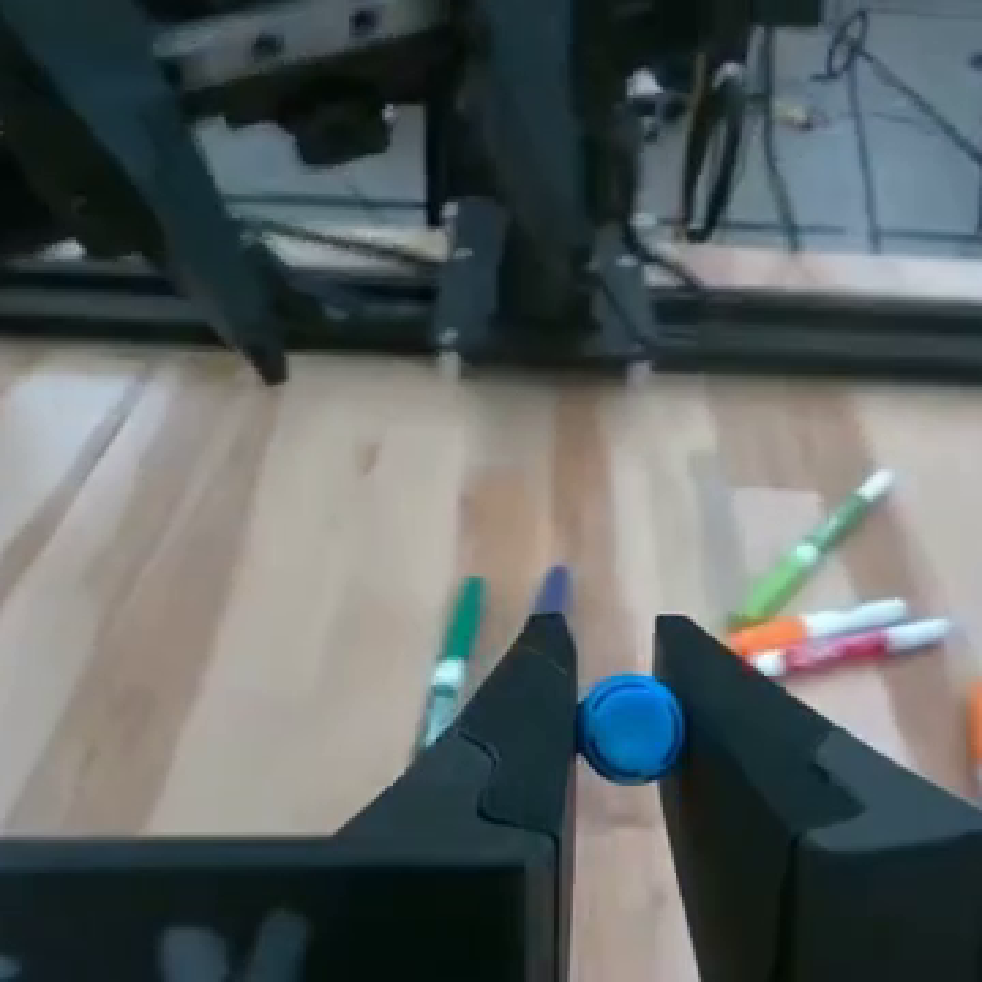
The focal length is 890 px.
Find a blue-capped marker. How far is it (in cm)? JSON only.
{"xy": [628, 710], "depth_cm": 8.6}
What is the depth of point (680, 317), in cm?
54.3
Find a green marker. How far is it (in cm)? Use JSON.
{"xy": [776, 587], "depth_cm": 37.5}
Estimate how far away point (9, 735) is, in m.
0.309
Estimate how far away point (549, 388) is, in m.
0.496
